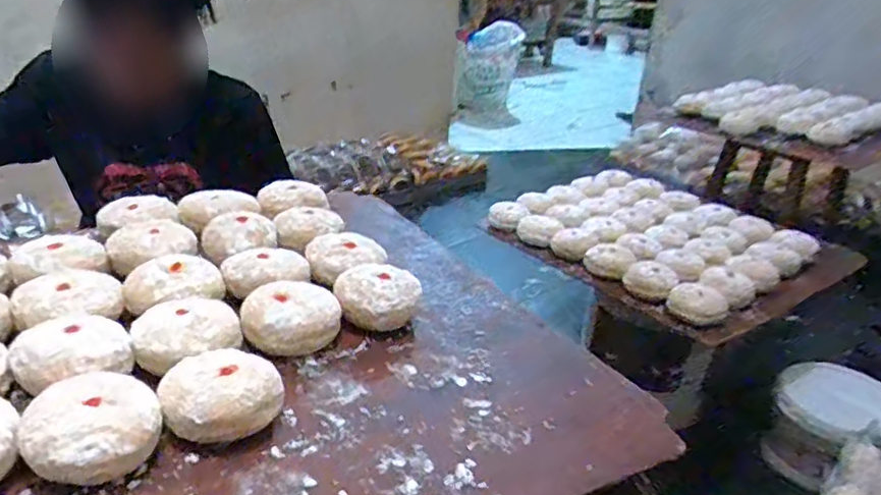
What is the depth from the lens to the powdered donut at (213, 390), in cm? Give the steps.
Opposite edges: (156, 394), (285, 394)
True size across the line of sight: about 9.7 cm
Size in the image = 285 - 156 = 129 px
Focal length: about 620 px
Distance from the camera = focal length * true size / size in the image = 620 * 9.7 / 129 = 46.6 cm
